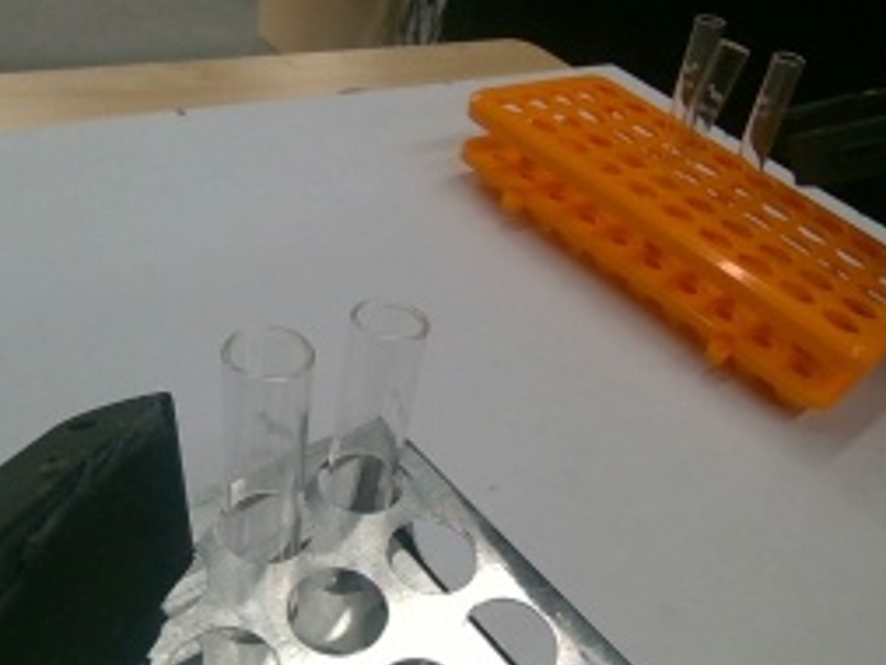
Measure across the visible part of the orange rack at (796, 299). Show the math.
Actual size: about 23.9 cm
Edges: (473, 98), (881, 355)
Apparent size = sqrt((881 - 473)^2 + (355 - 98)^2) = 482 px
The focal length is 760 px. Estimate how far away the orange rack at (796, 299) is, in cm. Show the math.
Depth = focal length * actual size / apparent size = 760 * 23.9 / 482 = 37.7 cm
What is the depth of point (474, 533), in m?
0.164
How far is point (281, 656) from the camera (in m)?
0.132
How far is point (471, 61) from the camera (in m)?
0.642
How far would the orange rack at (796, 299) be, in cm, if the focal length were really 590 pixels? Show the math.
Depth = focal length * actual size / apparent size = 590 * 23.9 / 482 = 29.3 cm
